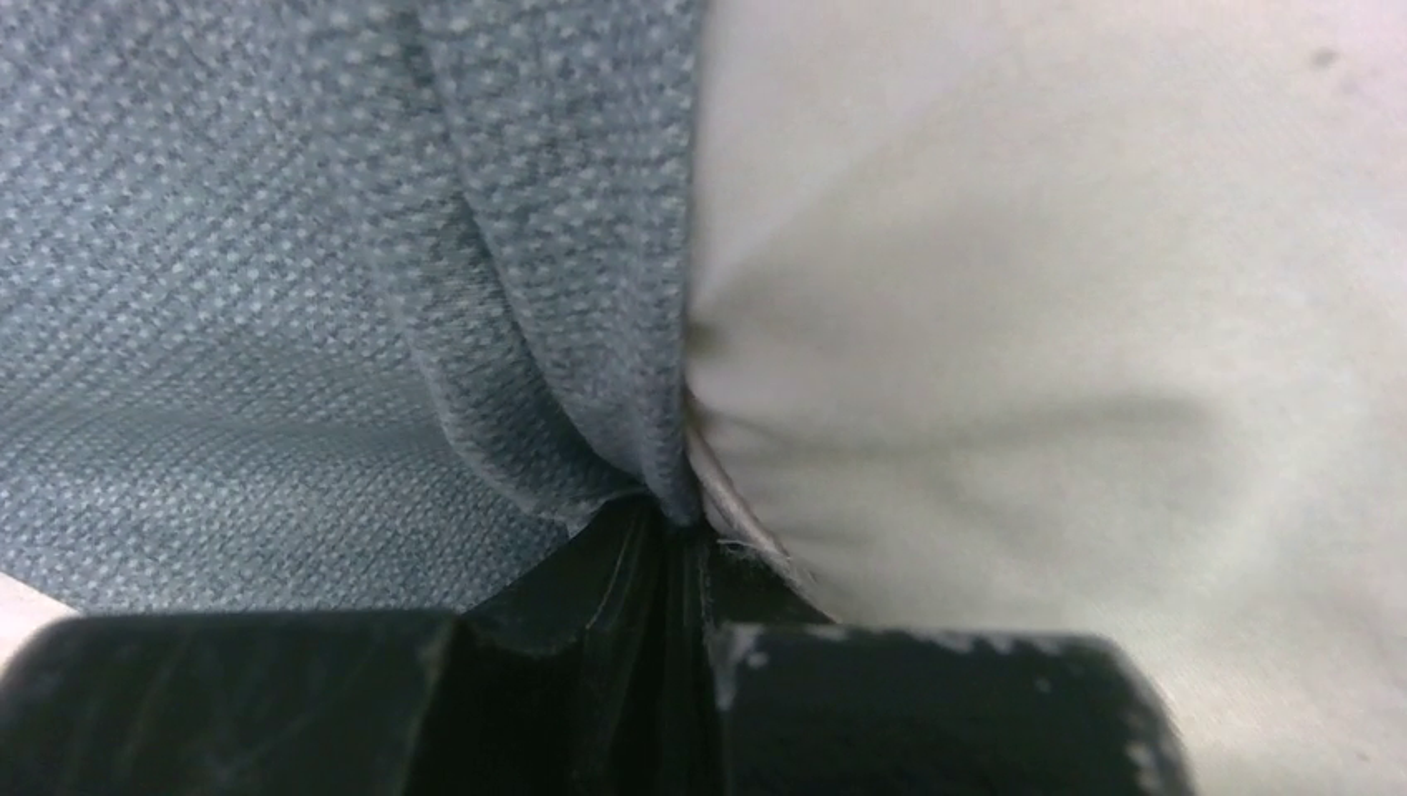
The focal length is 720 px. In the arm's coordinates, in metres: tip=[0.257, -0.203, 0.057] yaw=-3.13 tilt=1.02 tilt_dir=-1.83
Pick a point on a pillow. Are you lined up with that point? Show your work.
Pillow: at (1080, 299)
Where the gripper would land if lowered vertically: (674, 488)
Error right in the image ≈ 0.030 m
Error up in the image ≈ 0.028 m
Image right, in the arm's axes = (cos(yaw), sin(yaw)) = (cos(-3.13), sin(-3.13)) = (-1.000, -0.012)
Image up, in the arm's axes = (-sin(yaw), cos(yaw)) = (0.012, -1.000)
Move = error right × image right + error up × image up = 0.030 × (-1.000, -0.012) + 0.028 × (0.012, -1.000) = (-0.030, -0.028) m
Goal = tip + move = (0.257, -0.203) + (-0.030, -0.028) = (0.227, -0.231) m
Length of the move = √((-0.030)² + (-0.028)²) = 0.041 m
Lined up (within 0.02 m)? 0.041 ≥ 0.02, so no
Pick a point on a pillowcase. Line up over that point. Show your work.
Pillowcase: at (332, 299)
Where the gripper would land if lowered vertically: (674, 488)
Error right in the image ≈ -0.064 m
Error up in the image ≈ 0.027 m
Image right, in the arm's axes = (cos(yaw), sin(yaw)) = (cos(-3.13), sin(-3.13)) = (-1.000, -0.012)
Image up, in the arm's axes = (-sin(yaw), cos(yaw)) = (0.012, -1.000)
Move = error right × image right + error up × image up = -0.064 × (-1.000, -0.012) + 0.027 × (0.012, -1.000) = (0.064, -0.026) m
Goal = tip + move = (0.257, -0.203) + (0.064, -0.026) = (0.321, -0.229) m
Length of the move = √(0.064² + (-0.026)²) = 0.069 m
Lined up before moving (within 0.02 m)? 0.069 ≥ 0.02, so no
